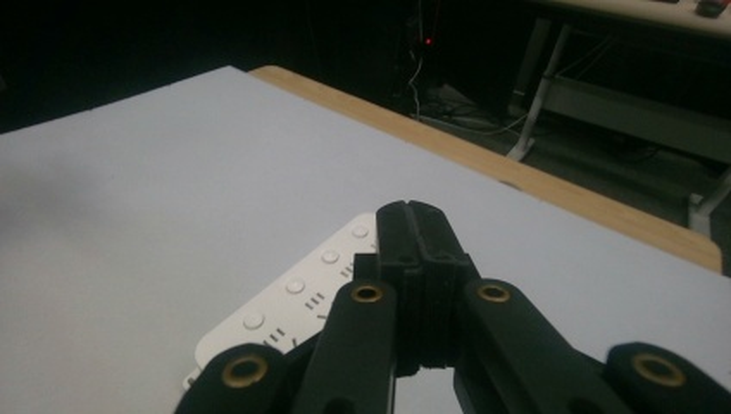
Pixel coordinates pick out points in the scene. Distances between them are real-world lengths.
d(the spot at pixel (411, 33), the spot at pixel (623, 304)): 197 cm
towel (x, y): towel not found
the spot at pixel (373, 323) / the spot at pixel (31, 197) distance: 50 cm
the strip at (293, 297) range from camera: 30 cm
